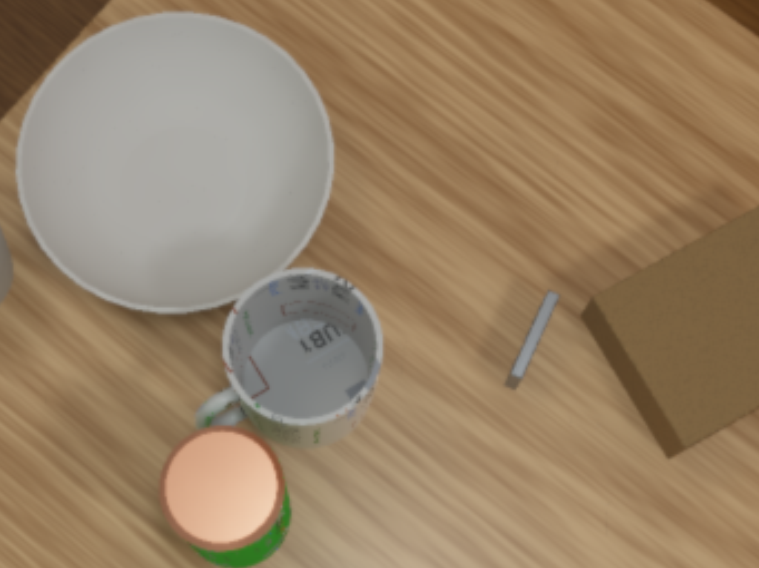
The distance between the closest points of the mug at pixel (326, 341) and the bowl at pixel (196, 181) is 1 centimetre.
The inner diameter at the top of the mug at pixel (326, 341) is 8 centimetres.
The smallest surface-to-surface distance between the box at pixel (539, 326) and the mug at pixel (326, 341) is 8 centimetres.
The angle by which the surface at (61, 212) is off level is 50°.
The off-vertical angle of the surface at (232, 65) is 39°.
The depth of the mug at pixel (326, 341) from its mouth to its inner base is 9 centimetres.
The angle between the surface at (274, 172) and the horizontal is 34°.
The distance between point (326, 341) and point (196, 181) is 13 centimetres.
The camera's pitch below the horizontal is 74°.
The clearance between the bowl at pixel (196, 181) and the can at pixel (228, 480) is 8 centimetres.
